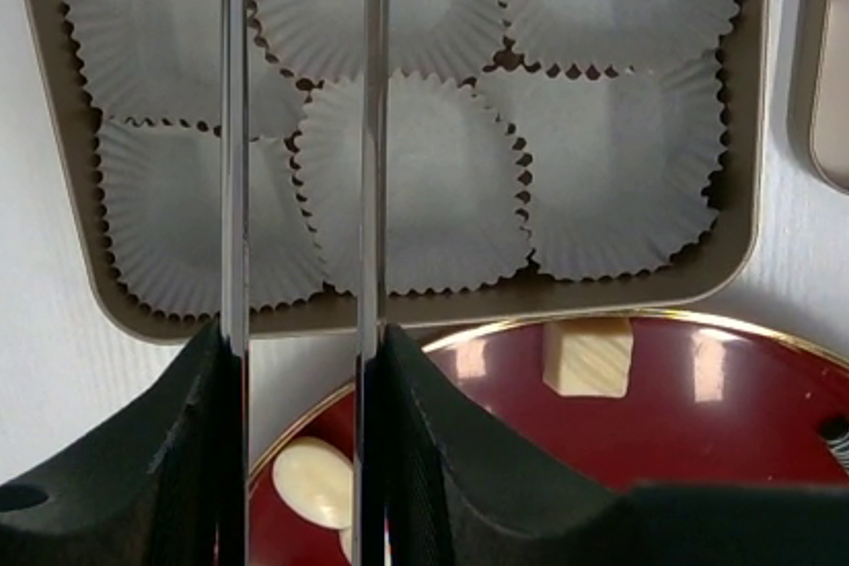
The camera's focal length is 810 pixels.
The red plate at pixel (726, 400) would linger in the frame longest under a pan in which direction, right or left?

Right.

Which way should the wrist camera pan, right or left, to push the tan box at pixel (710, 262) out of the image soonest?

Left.

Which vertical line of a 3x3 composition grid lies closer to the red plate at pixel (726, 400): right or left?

Right.

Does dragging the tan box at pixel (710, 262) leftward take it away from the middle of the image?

No.

